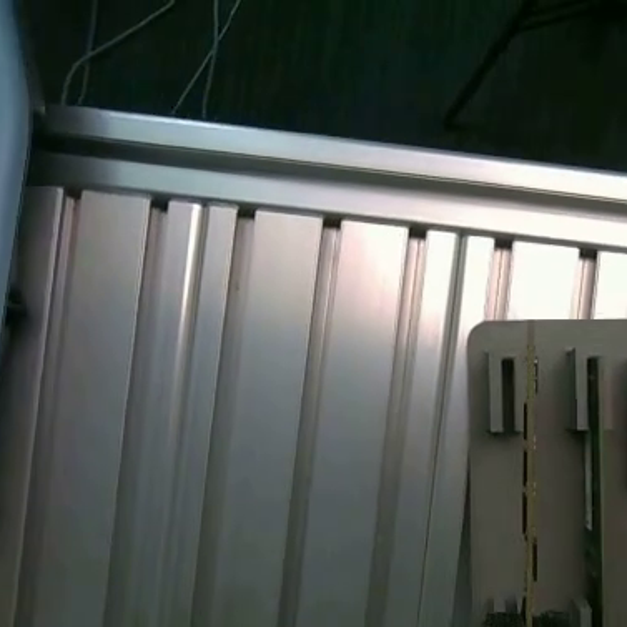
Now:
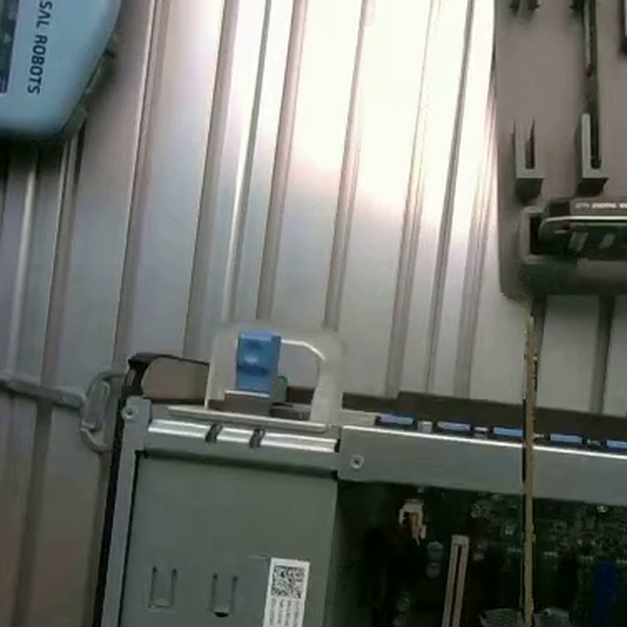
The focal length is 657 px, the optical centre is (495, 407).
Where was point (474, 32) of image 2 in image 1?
[443, 456]
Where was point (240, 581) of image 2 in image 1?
out of view
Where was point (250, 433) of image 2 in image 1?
out of view
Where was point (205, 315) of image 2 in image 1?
out of view
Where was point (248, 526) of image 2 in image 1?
out of view
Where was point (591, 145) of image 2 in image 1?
out of view
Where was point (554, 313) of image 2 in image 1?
out of view
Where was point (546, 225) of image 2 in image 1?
out of view
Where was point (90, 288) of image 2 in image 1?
out of view
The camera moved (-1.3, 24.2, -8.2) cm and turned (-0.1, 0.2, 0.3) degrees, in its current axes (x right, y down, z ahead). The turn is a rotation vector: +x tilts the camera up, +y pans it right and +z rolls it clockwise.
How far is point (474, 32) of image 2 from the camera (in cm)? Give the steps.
Match in image 1: (443, 456)
Lens distortion: small
Without the rotation = (443, 456) rotated by (0.1, -0.2, -0.3) degrees = (441, 455)
Parallax in y = 455 - 32 = 423 px
Pixels from centre = 455 - 407 = 48 px
Depth = (focal length * move down - pixels from centre * move ahead) / parallax = (657 * 24.2 - 48 * (-8.2)) / 423 = (15899.4 - (-393.6)) / 423 = 16293 / 423 = 38.5 cm
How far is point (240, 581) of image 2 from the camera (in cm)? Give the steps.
Match in image 1: out of view, so can't triangulate
Estimated depth: about 21.6 cm
